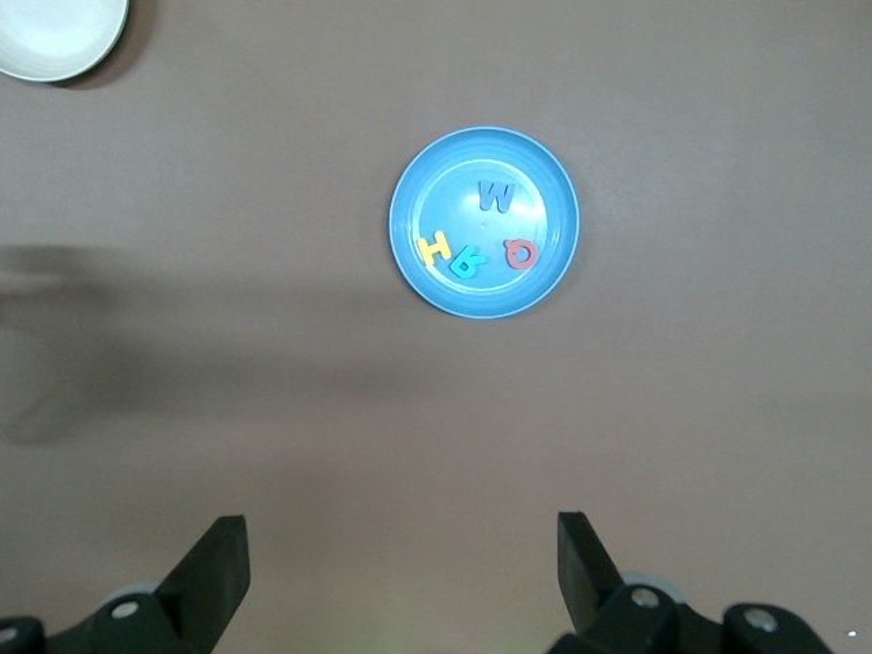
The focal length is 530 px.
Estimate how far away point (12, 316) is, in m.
0.618
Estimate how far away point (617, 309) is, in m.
0.583
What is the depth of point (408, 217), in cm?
56.4
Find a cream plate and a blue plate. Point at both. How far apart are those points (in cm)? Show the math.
Cream plate: at (53, 29), depth ~ 55.3 cm
Blue plate: at (545, 205), depth ~ 56.0 cm
Difference in the image plane ~ 55.2 cm
Depth difference = 56.0 - 55.3 = 0.7 cm
Total distance = sqrt(difference in the image plane**2 + depth difference**2) = sqrt(55.2**2 + 0.7**2) = 55.2 cm
